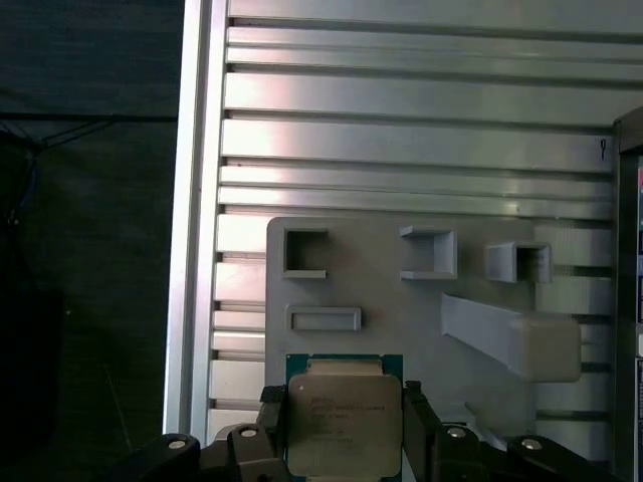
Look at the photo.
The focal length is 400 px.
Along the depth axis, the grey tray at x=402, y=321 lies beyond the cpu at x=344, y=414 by 172 mm.
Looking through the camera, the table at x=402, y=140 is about 333 mm away.
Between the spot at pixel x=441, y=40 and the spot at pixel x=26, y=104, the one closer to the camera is the spot at pixel x=441, y=40.
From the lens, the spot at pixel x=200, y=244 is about 330 mm away.
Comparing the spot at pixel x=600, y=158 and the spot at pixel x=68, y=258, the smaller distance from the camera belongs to the spot at pixel x=600, y=158.
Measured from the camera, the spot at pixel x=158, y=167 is 1196 mm away.
